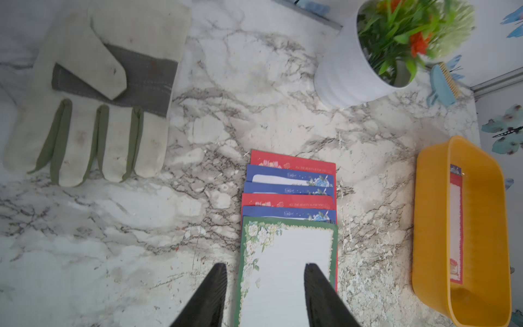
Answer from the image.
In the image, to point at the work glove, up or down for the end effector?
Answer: up
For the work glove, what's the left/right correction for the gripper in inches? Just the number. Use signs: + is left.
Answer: 7.7
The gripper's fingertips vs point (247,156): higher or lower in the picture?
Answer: lower
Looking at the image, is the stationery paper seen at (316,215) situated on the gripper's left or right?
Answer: right
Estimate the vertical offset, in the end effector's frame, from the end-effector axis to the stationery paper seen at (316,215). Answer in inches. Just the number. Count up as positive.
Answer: -4.7
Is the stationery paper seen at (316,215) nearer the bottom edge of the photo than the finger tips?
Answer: no
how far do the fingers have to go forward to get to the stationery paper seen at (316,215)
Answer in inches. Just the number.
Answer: 7.0
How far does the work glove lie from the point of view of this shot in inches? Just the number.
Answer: 8.2
